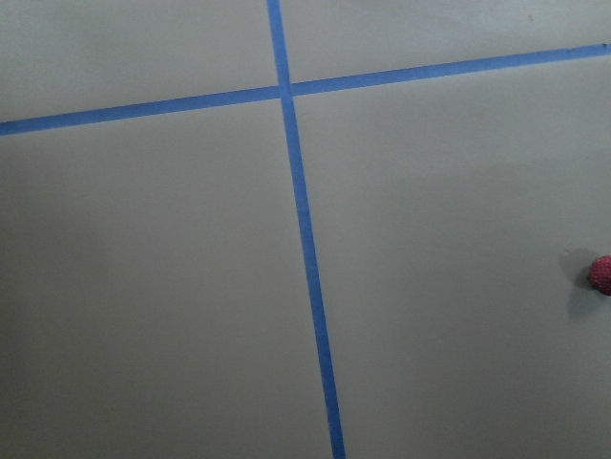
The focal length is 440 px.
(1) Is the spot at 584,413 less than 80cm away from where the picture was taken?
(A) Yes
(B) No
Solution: (A) Yes
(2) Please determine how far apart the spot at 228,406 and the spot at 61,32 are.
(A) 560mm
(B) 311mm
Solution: (B) 311mm
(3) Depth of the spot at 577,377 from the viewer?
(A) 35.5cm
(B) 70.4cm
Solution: (A) 35.5cm
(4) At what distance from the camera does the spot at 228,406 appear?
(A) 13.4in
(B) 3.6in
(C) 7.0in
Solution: (A) 13.4in
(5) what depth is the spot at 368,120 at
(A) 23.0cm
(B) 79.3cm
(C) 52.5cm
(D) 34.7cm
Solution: (D) 34.7cm
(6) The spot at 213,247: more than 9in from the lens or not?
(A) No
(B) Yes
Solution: (B) Yes
